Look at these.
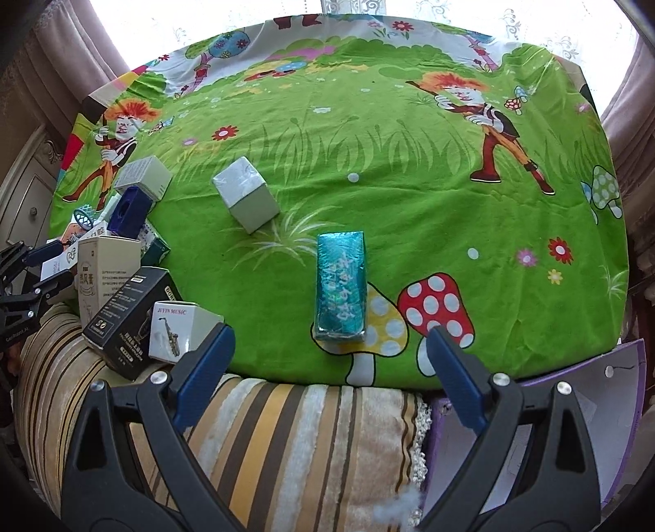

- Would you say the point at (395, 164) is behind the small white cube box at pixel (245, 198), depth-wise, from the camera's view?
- yes
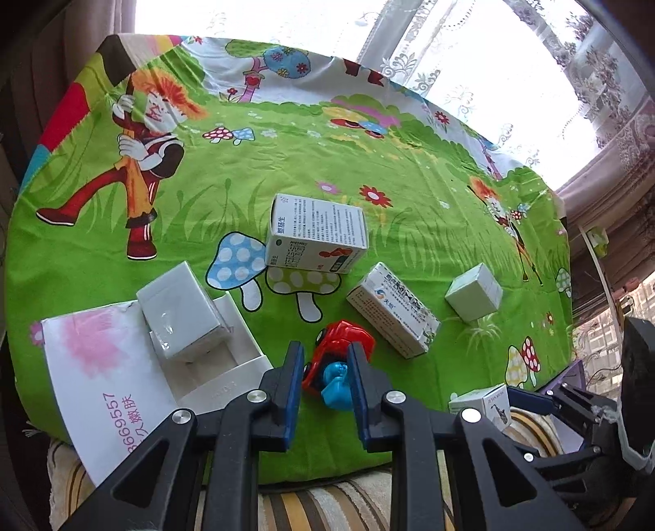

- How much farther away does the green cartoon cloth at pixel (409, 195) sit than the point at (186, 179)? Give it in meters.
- 0.10 meters
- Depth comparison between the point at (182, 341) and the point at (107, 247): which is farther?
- the point at (107, 247)
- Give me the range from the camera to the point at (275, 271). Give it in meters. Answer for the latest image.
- 0.19 meters
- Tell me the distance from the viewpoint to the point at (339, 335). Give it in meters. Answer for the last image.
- 0.15 meters
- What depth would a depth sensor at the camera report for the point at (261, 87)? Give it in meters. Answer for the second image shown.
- 0.33 meters
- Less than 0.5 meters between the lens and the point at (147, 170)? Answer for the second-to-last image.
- yes
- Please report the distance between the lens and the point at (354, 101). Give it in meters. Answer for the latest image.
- 0.40 meters
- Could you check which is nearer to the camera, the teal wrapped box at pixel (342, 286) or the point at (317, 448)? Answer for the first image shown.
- the point at (317, 448)
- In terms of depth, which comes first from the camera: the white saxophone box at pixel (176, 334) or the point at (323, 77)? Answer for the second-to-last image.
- the white saxophone box at pixel (176, 334)
